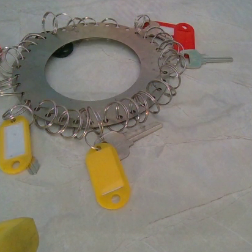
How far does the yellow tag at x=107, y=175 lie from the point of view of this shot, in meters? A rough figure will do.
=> approximately 0.15 meters
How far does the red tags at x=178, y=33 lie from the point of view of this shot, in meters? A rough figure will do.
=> approximately 0.25 meters
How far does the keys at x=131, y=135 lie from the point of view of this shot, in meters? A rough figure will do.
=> approximately 0.18 meters
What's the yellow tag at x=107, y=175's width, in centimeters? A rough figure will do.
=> approximately 2 centimeters
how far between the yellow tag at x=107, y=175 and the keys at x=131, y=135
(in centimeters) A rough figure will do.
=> approximately 4 centimeters
